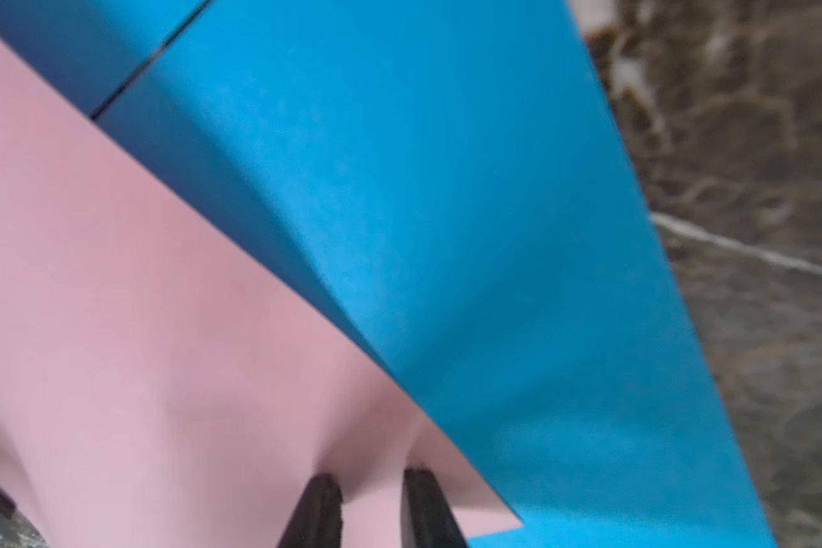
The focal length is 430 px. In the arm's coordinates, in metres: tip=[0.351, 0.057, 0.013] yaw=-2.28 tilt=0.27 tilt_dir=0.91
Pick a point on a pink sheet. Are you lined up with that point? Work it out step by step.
Pink sheet: pixel (24, 298)
Going straight down, the gripper lands at: (373, 488)
Offset right in the image ~ -0.068 m
Offset up in the image ~ 0.043 m
Image right, in the arm's axes = (cos(yaw), sin(yaw)) = (cos(-2.28), sin(-2.28)) = (-0.651, -0.759)
Image up, in the arm's axes = (-sin(yaw), cos(yaw)) = (0.759, -0.651)
Move = offset right * image right + offset up * image up = -0.068 * (-0.651, -0.759) + 0.043 * (0.759, -0.651) = (0.077, 0.024) m
Goal = tip + move = (0.351, 0.057) + (0.077, 0.024) = (0.428, 0.081) m
Distance to move = sqrt(0.077**2 + 0.024**2) = 0.081 m
Lined up (within 0.02 m)? 0.081 >= 0.02, so no
